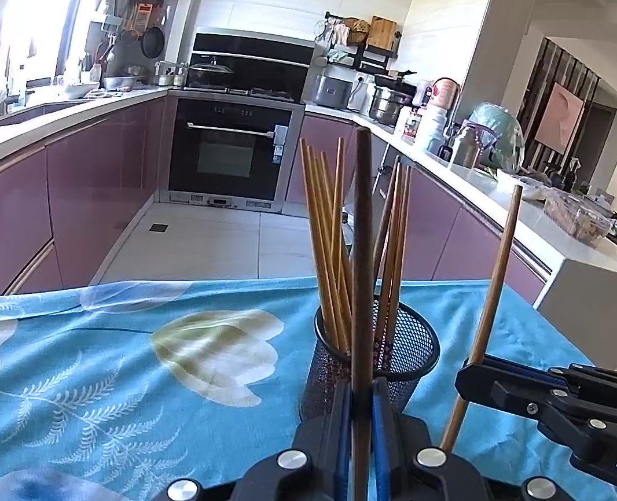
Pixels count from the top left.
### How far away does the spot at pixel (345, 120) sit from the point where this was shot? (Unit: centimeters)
223.8 cm

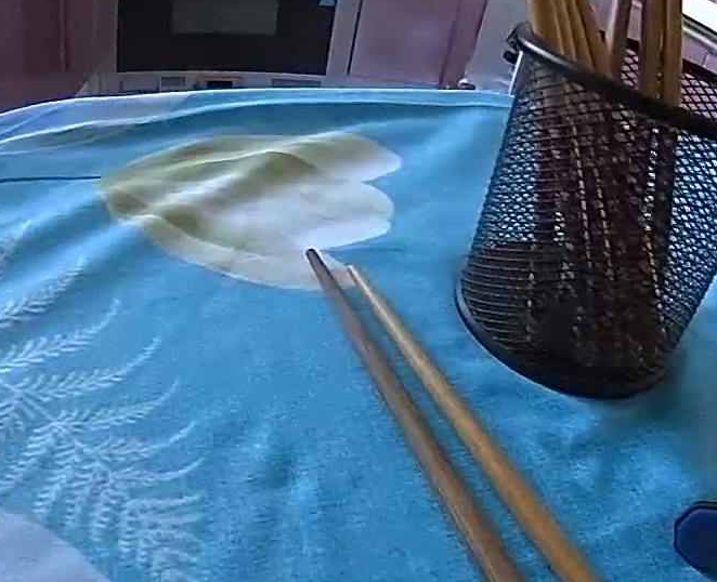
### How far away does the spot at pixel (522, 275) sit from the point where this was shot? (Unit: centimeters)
19.8 cm

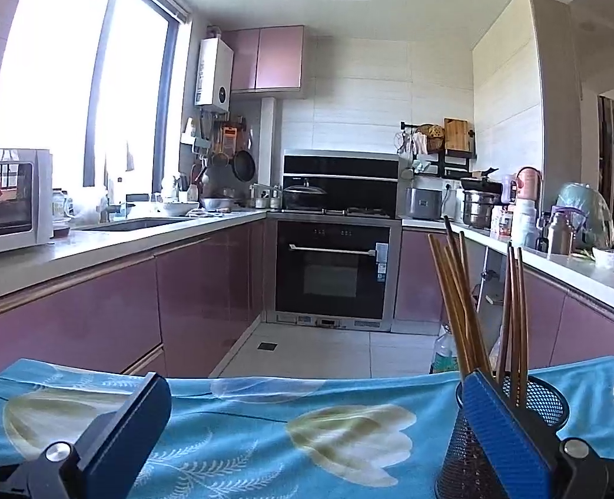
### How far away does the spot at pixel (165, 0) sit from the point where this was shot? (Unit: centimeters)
179.9 cm

